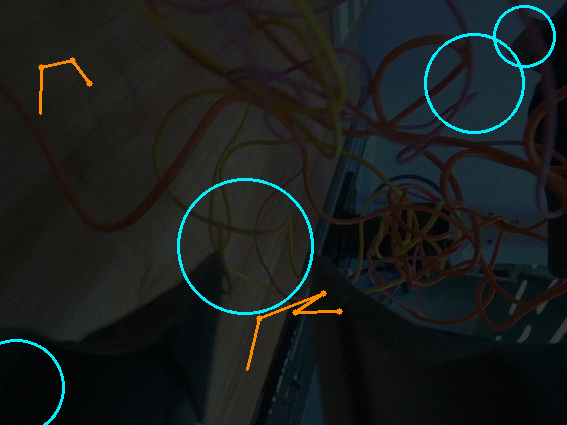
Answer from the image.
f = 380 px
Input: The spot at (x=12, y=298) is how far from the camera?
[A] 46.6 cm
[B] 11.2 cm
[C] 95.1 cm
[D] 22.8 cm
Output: [B] 11.2 cm
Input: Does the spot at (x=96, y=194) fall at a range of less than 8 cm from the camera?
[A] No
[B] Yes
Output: [A] No
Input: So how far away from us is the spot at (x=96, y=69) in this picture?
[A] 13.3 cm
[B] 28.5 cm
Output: [A] 13.3 cm
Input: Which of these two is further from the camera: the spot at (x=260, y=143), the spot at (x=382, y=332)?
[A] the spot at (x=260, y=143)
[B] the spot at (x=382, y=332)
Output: [A] the spot at (x=260, y=143)
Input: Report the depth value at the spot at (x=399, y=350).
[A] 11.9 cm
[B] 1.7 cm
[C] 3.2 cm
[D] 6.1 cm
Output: [D] 6.1 cm
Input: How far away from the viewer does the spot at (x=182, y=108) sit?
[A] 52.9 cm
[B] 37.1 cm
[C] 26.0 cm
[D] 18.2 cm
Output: [D] 18.2 cm
